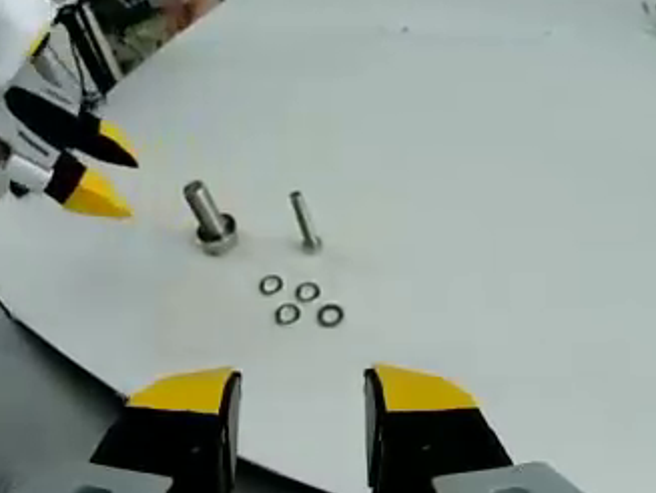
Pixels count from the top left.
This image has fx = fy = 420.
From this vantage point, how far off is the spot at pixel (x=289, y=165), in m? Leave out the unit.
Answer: 0.420
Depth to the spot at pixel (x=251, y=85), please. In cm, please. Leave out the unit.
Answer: 55.0
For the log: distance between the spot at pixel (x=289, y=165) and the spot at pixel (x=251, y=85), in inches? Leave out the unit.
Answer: 8.0
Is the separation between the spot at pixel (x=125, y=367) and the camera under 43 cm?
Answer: yes
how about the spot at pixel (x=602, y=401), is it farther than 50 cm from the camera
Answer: no
